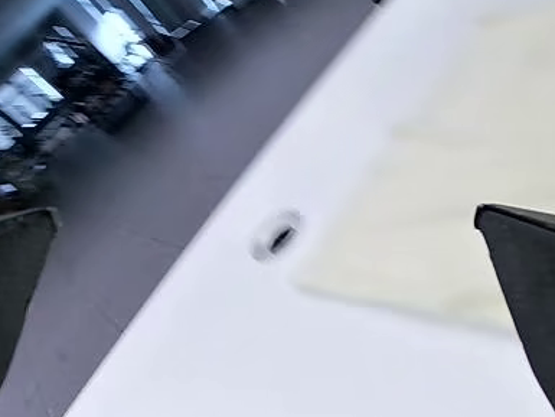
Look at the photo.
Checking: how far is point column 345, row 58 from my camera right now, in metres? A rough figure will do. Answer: 0.58 m
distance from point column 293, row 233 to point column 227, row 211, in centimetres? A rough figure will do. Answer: 15 cm
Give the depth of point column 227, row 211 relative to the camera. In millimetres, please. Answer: 526 mm
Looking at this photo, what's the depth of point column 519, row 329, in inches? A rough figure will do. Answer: 3 in
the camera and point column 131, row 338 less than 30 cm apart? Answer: no
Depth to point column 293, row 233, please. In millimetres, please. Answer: 394 mm
